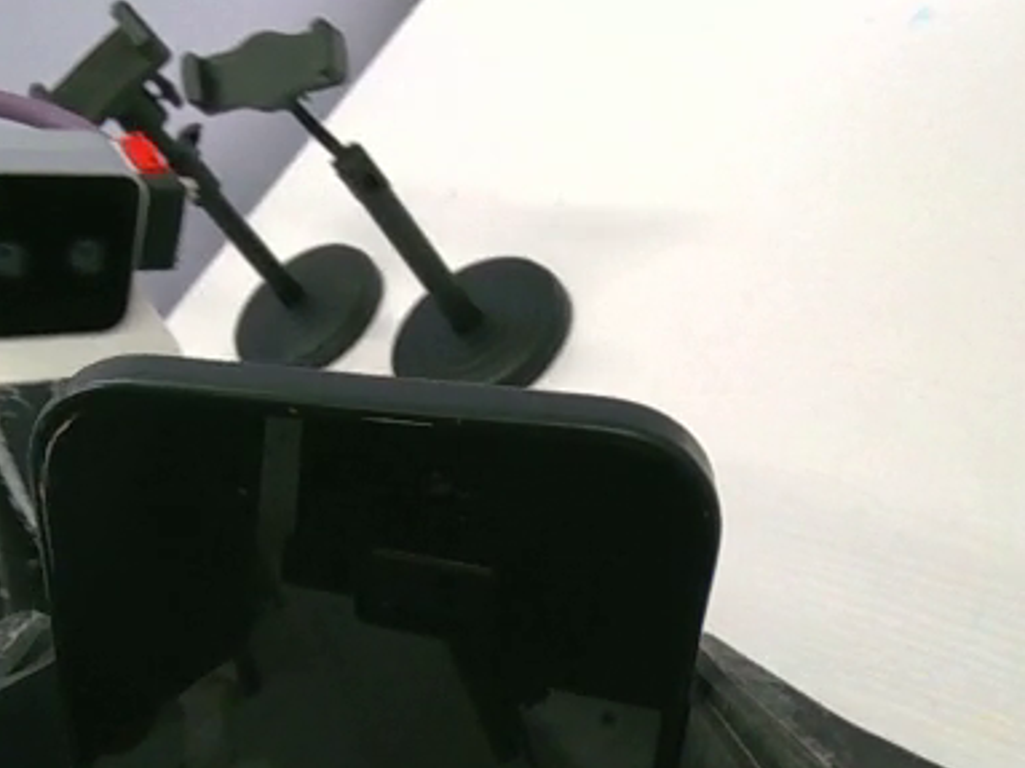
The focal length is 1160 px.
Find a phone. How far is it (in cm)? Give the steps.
Location: (381, 571)
Edge pixels: (76, 753), (675, 753)
Apparent span = 675 - 76 = 599 px
Physical span ≈ 6.7 cm
Distance = focal length · physical span / apparent span = 1160 · 6.7 / 599 = 13.0 cm
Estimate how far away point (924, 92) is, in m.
0.612
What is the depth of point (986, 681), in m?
0.431
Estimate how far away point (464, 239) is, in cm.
75.1
